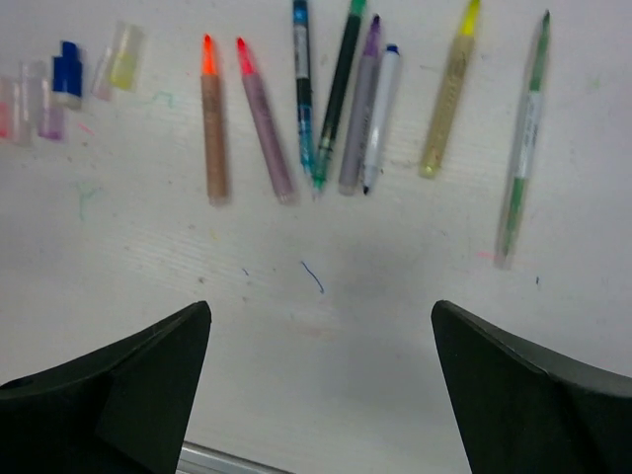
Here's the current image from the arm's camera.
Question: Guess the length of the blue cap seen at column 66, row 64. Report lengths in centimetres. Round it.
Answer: Around 3 cm long.

